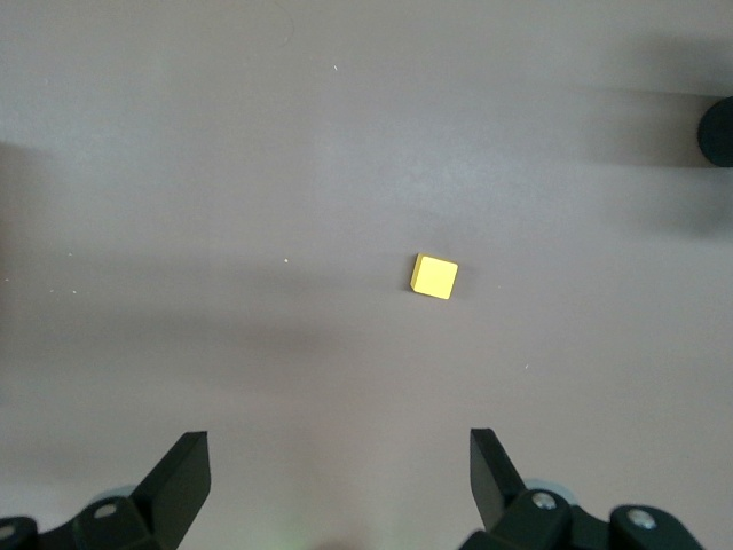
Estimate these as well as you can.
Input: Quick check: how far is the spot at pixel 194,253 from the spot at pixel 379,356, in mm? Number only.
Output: 308
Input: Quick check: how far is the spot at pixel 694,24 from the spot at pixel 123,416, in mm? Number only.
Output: 985
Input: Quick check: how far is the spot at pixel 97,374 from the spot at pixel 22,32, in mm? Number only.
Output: 482
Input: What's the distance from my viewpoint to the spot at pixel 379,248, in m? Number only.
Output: 0.636
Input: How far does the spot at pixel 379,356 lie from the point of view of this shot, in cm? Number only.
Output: 65.8
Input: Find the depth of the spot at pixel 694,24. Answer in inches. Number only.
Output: 23.3
